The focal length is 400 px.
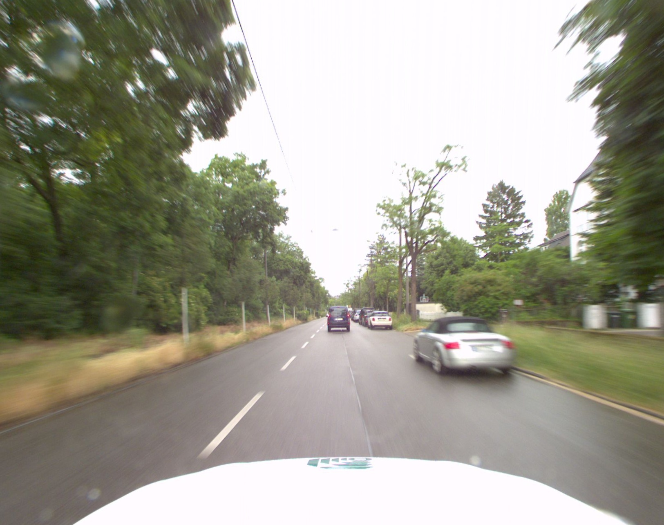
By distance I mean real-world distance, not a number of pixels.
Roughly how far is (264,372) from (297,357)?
116 inches

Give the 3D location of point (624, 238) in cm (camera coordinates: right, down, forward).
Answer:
(813, -61, 1110)

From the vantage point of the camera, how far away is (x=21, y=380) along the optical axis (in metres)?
7.12

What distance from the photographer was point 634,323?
2120 cm

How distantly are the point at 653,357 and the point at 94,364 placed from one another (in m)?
10.2

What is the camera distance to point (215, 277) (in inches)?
1580

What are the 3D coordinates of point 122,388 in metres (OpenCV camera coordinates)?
(-4.66, 2.77, 8.58)

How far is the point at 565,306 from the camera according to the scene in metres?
22.7

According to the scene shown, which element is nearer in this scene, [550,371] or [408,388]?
[408,388]

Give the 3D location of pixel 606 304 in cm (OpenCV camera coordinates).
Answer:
(1570, 244, 2240)

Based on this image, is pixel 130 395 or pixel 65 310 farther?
pixel 65 310

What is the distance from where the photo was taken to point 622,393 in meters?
6.13

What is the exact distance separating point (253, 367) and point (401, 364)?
4076 millimetres

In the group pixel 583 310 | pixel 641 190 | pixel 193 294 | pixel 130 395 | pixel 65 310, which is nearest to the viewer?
pixel 130 395

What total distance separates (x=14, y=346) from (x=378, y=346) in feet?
43.3

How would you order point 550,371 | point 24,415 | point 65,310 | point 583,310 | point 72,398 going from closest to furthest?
point 24,415, point 72,398, point 550,371, point 65,310, point 583,310

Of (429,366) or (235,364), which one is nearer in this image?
(429,366)

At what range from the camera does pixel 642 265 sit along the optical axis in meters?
11.5

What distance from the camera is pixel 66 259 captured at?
78.7 ft

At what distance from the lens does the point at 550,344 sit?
991 centimetres

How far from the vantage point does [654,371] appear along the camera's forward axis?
19.9 ft

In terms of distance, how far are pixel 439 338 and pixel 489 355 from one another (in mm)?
1191

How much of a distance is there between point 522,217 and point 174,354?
63.2 metres
